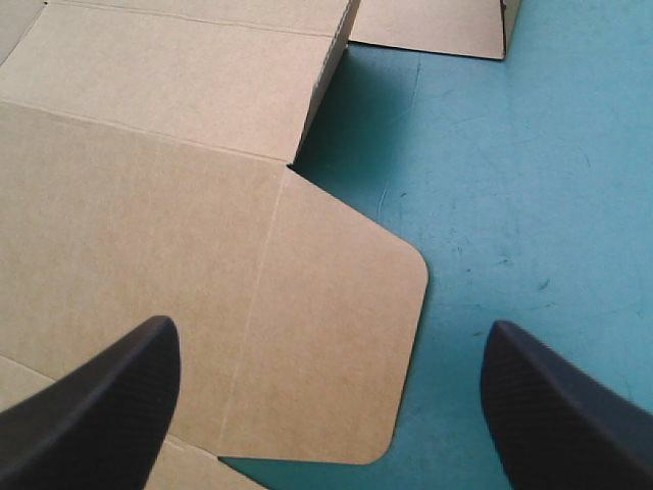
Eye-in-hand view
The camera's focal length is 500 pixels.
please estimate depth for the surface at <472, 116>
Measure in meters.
0.296 m
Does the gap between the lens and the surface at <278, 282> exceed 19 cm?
yes
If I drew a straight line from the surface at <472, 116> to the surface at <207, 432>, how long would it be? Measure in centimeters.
24.2 cm
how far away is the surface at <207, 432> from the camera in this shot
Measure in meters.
0.299 m
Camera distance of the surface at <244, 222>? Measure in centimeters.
32.0 cm
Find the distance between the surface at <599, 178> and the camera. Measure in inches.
10.6 in
